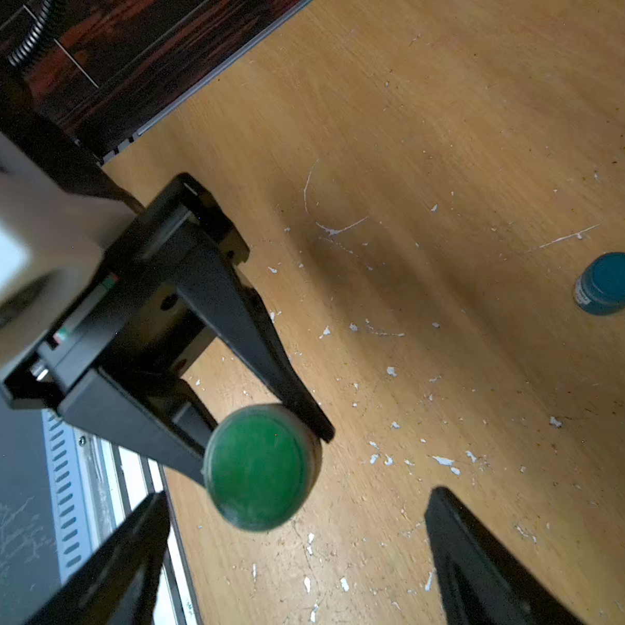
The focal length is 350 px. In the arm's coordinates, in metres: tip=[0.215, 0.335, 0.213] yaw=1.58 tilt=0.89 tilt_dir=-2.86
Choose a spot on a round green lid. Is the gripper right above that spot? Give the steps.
Round green lid: at (259, 469)
Going straight down, the gripper lands at: (372, 477)
Error right in the image: about -0.009 m
Error up in the image: about 0.009 m
Image right, in the arm's axes = (cos(yaw), sin(yaw)) = (cos(1.58), sin(1.58)) = (-0.009, 1.000)
Image up, in the arm's axes = (-sin(yaw), cos(yaw)) = (-1.000, -0.009)
Move = error right * image right + error up * image up = -0.009 * (-0.009, 1.000) + 0.009 * (-1.000, -0.009) = (-0.009, -0.009) m
New position = tip + move = (0.215, 0.335) + (-0.009, -0.009) = (0.206, 0.326) m
Distance to move = sqrt((-0.009)^2 + (-0.009)^2) = 0.013 m
Lined up (within 0.02 m)? 0.013 < 0.02, so yes
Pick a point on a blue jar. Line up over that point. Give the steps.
Blue jar: at (613, 283)
Going straight down, the gripper lands at: (372, 477)
Error right in the image: about 0.171 m
Error up in the image: about 0.115 m
Image right, in the arm's axes = (cos(yaw), sin(yaw)) = (cos(1.58), sin(1.58)) = (-0.009, 1.000)
Image up, in the arm's axes = (-sin(yaw), cos(yaw)) = (-1.000, -0.009)
Move = error right * image right + error up * image up = 0.171 * (-0.009, 1.000) + 0.115 * (-1.000, -0.009) = (-0.117, 0.170) m
New position = tip + move = (0.215, 0.335) + (-0.117, 0.170) = (0.098, 0.505) m
Distance to move = sqrt((-0.117)^2 + 0.170^2) = 0.206 m
Lined up already (within 0.02 m)? 0.206 >= 0.02, so no
